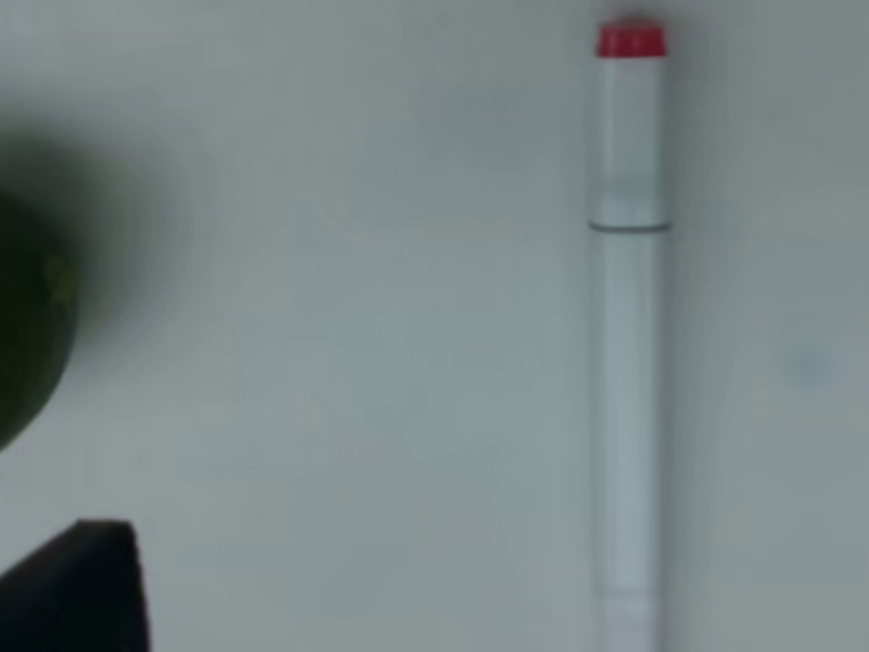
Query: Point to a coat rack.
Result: I can't spot any coat rack.
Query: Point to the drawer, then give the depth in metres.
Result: I don't see any drawer in this image.
